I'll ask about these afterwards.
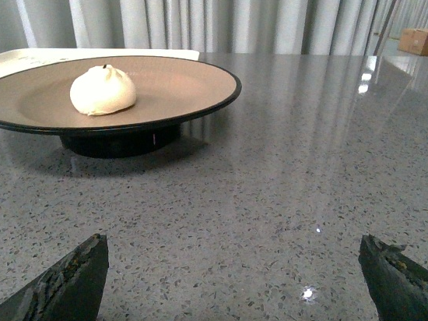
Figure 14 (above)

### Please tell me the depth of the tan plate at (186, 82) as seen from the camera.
The scene depth at the tan plate at (186, 82) is 34 centimeters.

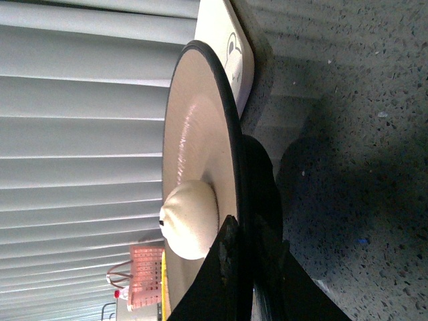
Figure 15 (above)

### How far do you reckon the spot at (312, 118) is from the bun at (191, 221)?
distance from the spot at (312, 118) to the bun at (191, 221) is roughly 10 centimeters

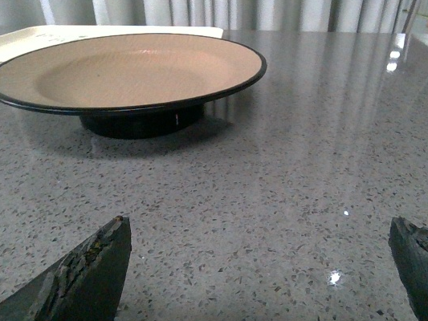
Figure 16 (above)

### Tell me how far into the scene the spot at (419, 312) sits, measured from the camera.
Along the camera's viewing axis, the spot at (419, 312) is 9 centimeters out.

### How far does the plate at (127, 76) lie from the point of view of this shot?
In camera coordinates, the plate at (127, 76) has a depth of 34 centimeters.

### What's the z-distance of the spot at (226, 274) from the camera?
The z-distance from the camera to the spot at (226, 274) is 15 centimeters.

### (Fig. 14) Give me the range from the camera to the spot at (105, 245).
As far as I can tell, the spot at (105, 245) is 10 centimeters from the camera.

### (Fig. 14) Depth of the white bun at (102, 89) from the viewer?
The white bun at (102, 89) lies at roughly 26 centimeters from the camera.

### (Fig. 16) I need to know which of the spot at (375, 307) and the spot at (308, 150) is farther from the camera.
Of the spot at (375, 307) and the spot at (308, 150), the camera is farther from the spot at (308, 150).

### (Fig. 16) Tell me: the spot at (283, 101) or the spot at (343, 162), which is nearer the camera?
From the camera's viewpoint, the closer of the spot at (283, 101) and the spot at (343, 162) is the spot at (343, 162).

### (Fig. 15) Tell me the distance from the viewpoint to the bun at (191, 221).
The bun at (191, 221) sits 18 centimeters from the camera.

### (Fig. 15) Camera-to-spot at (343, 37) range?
The spot at (343, 37) lies at roughly 14 centimeters from the camera.

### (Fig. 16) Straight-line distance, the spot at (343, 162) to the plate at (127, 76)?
distance from the spot at (343, 162) to the plate at (127, 76) is roughly 23 centimeters

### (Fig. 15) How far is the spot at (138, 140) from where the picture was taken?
The range from the camera to the spot at (138, 140) is 78 centimeters.

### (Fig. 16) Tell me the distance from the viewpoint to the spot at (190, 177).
From the lens, the spot at (190, 177) is about 21 centimeters away.

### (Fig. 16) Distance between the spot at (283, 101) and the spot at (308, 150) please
The direct distance between the spot at (283, 101) and the spot at (308, 150) works out to 10 centimeters.

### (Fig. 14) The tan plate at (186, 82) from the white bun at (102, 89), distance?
The distance of the tan plate at (186, 82) from the white bun at (102, 89) is about 10 centimeters.

